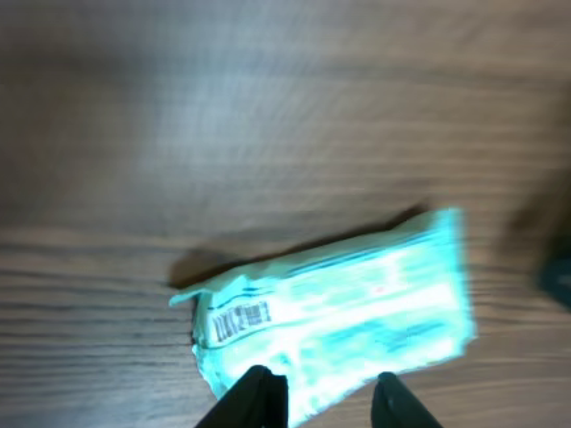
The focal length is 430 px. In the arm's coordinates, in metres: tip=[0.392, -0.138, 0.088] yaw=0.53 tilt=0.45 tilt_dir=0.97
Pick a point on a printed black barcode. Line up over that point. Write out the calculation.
Printed black barcode: pixel (245, 316)
Where the gripper would land: (233, 267)
Offset right in the picture ≈ 0.002 m
Offset up in the picture ≈ -0.017 m
Picture right, in the arm's axes = (cos(yaw), sin(yaw)) = (cos(0.53), sin(0.53)) = (0.863, 0.506)
Picture up, in the arm's axes = (-sin(yaw), cos(yaw)) = (-0.506, 0.863)
Move = offset right × picture right + offset up × picture up = 0.002 × (0.863, 0.506) + (-0.017) × (-0.506, 0.863) = (0.010, -0.014) m
New position = tip + move = (0.392, -0.138) + (0.010, -0.014) = (0.402, -0.152) m
Length of the move = √(0.010² + (-0.014)²) = 0.017 m
Lined up before moving (within 0.02 m)? 0.017 < 0.02, so yes
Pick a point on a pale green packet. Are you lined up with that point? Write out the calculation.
Pale green packet: pixel (341, 311)
Where the gripper would land: (233, 267)
Offset right in the picture ≈ 0.042 m
Offset up in the picture ≈ -0.021 m
Picture right, in the arm's axes = (cos(yaw), sin(yaw)) = (cos(0.53), sin(0.53)) = (0.863, 0.506)
Picture up, in the arm's axes = (-sin(yaw), cos(yaw)) = (-0.506, 0.863)
Move = offset right × picture right + offset up × picture up = 0.042 × (0.863, 0.506) + (-0.021) × (-0.506, 0.863) = (0.047, 0.003) m
New position = tip + move = (0.392, -0.138) + (0.047, 0.003) = (0.439, -0.135) m
Length of the move = √(0.047² + 0.003²) = 0.047 m
Lined up (within 0.02 m)? 0.047 ≥ 0.02, so no
